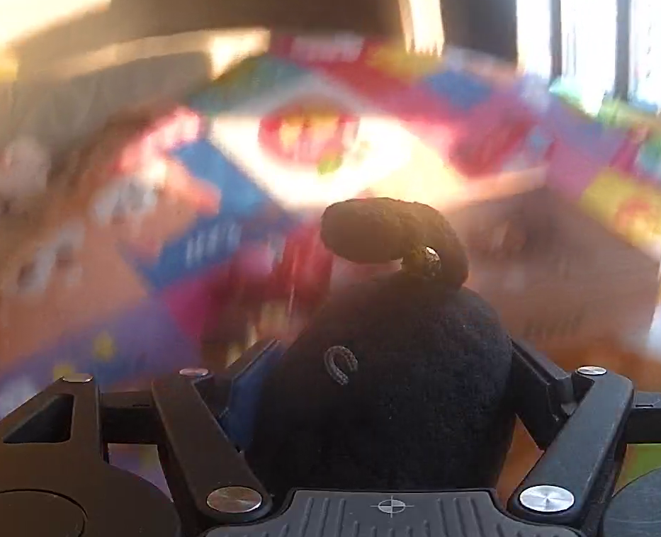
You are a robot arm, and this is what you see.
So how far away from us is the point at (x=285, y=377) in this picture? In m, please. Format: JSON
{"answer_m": 0.123}
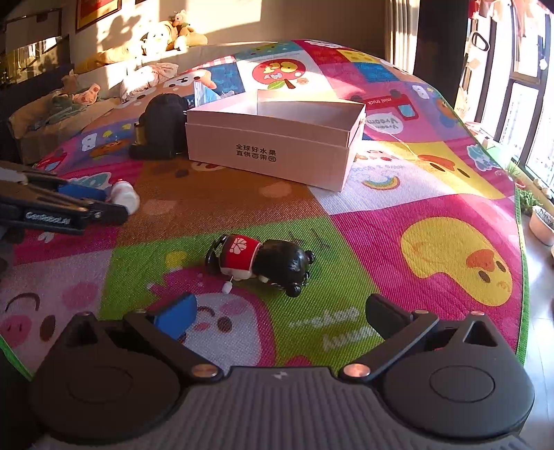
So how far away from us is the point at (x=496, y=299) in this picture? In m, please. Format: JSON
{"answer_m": 0.155}
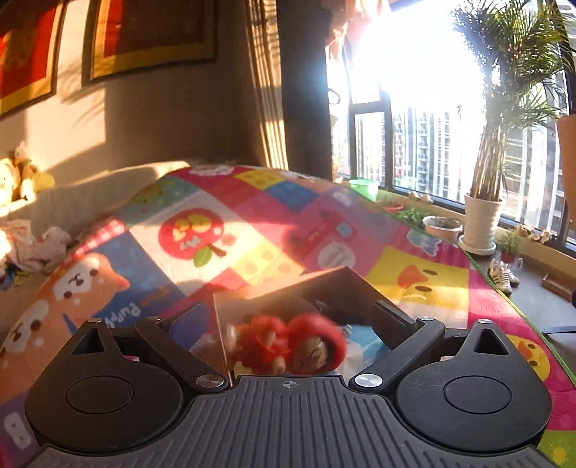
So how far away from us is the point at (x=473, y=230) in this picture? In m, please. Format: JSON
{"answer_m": 1.533}
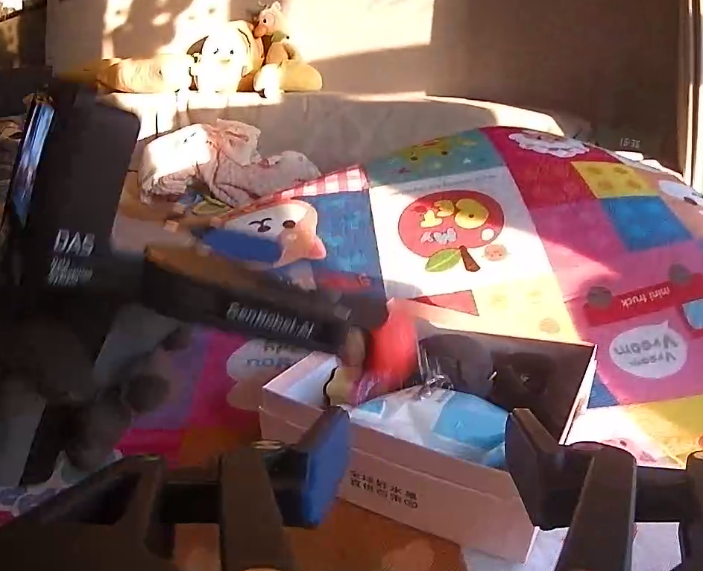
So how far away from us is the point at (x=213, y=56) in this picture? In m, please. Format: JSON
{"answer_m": 1.716}
